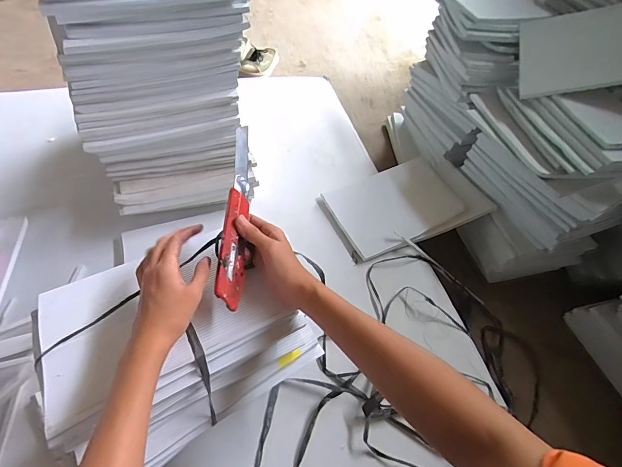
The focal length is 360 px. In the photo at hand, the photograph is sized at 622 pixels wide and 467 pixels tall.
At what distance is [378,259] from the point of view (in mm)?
768

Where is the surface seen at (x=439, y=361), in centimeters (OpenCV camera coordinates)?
(11.3, 11.3, 33.0)

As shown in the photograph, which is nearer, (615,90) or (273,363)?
(273,363)

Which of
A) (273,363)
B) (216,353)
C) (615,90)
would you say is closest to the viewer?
(216,353)

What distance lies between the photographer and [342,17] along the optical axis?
176.4cm

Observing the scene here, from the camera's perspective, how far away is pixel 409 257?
2.538 feet

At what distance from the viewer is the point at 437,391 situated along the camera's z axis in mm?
318

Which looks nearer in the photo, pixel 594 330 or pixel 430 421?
pixel 430 421

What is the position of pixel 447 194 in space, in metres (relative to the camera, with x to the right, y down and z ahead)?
(0.317, -0.092, 0.859)

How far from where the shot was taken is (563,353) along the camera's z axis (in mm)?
772

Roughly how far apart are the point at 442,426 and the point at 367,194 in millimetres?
602

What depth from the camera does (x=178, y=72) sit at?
1.964 ft

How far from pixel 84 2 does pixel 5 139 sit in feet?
2.394

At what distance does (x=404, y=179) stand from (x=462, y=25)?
13.97 inches

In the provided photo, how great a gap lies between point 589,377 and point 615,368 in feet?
0.157

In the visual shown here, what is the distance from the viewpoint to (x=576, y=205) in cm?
68.6

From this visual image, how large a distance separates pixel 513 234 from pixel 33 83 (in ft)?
4.845

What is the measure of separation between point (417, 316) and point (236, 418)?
36.8cm

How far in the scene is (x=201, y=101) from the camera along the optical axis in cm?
64.5

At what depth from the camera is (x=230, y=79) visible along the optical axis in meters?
0.634

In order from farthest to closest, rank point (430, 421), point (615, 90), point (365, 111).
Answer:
point (365, 111)
point (615, 90)
point (430, 421)

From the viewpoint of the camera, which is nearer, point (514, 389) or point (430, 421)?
point (430, 421)

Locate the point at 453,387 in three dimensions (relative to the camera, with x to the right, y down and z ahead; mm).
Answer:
(119, 129, 314)
